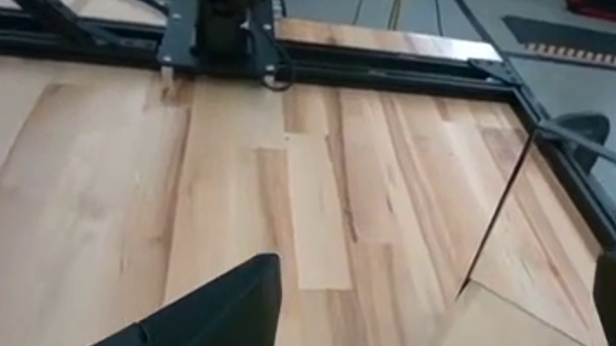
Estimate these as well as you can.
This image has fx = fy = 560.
### How far back from the lens is the spot at pixel (603, 26)?
1. 170 cm
2. 353 cm
3. 1536 cm
4. 737 cm
2. 353 cm

### So which is further, the spot at pixel (450, 170) or the spot at pixel (92, 300)?
1. the spot at pixel (450, 170)
2. the spot at pixel (92, 300)
1. the spot at pixel (450, 170)

### the depth at the spot at pixel (611, 296)?
1. 18 cm
2. 67 cm
3. 9 cm
4. 35 cm
3. 9 cm

### What's the straight distance from the spot at pixel (603, 26) over to the spot at pixel (500, 66)?
1. 182 cm
2. 99 cm
3. 337 cm
3. 337 cm

